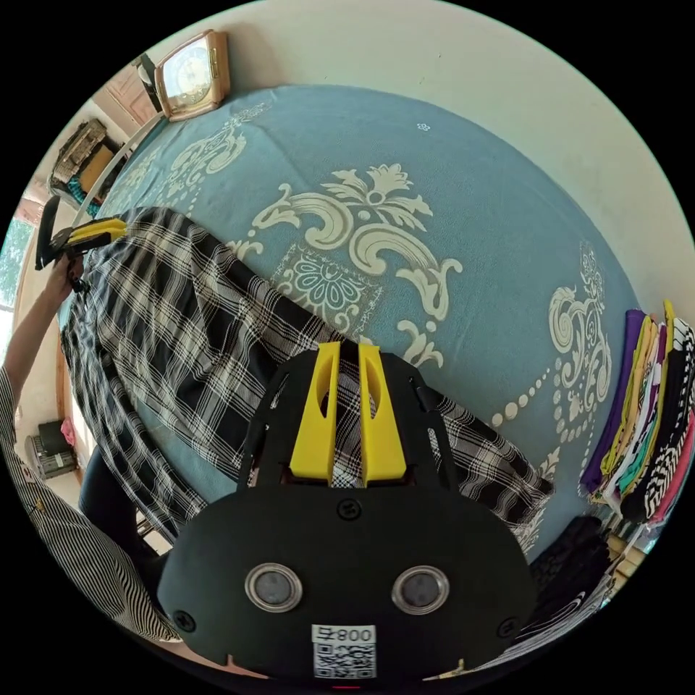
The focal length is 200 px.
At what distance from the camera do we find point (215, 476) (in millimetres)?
164

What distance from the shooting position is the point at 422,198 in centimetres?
16.1

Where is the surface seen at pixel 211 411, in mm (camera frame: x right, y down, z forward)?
(-130, 56, 163)

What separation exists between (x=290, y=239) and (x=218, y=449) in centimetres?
21.2

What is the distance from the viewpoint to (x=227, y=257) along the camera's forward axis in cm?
16.6

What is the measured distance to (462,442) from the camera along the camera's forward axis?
5.91 inches

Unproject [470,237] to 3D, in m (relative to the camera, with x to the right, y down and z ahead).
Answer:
(0.121, -0.112, 0.158)

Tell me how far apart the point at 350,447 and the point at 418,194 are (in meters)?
0.248

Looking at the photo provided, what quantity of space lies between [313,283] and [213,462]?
0.649ft

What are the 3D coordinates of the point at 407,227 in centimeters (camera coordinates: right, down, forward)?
(5.6, -11.5, 16.2)

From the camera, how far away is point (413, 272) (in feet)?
0.531

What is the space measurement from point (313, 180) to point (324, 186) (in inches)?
0.69

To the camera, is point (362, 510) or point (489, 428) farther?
point (489, 428)

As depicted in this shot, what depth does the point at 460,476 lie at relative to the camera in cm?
14.7

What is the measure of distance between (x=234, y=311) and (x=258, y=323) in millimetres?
26

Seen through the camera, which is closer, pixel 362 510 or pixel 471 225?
pixel 362 510

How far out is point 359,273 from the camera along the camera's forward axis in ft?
0.541

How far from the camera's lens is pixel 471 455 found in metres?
0.149

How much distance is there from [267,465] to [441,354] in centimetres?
15.0

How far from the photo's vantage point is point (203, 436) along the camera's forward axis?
0.531 ft

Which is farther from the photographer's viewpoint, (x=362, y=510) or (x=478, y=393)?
(x=478, y=393)
